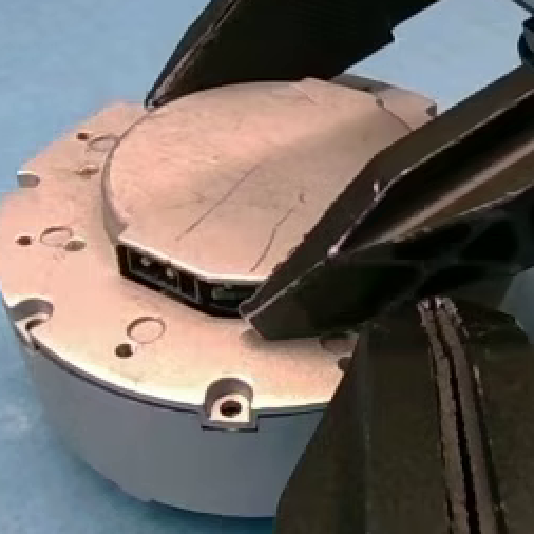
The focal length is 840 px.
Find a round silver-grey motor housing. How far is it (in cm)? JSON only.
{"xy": [142, 224], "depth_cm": 12.4}
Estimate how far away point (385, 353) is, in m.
0.082
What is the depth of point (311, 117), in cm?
14.8
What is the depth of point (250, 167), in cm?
13.7
